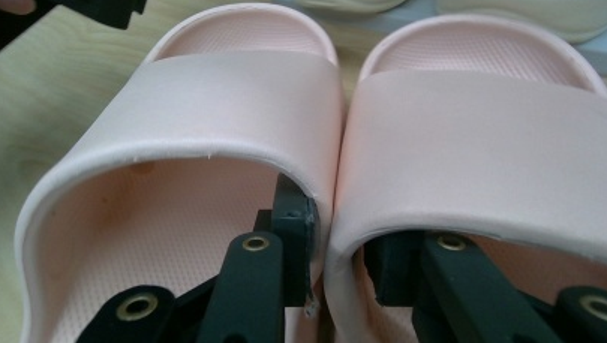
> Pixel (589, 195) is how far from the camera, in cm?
7.0 cm, roughly.
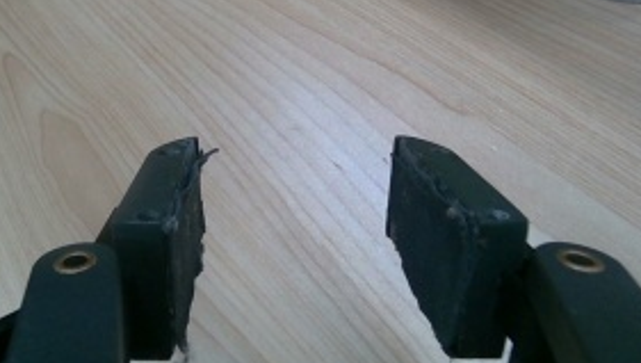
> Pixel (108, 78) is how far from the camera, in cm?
23.2 cm, roughly.
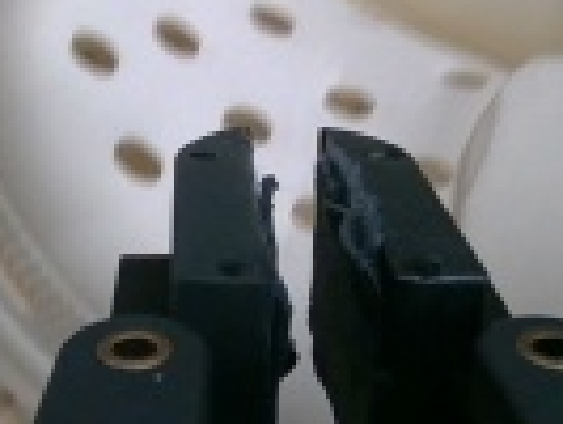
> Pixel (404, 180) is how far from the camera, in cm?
9.2 cm, roughly.
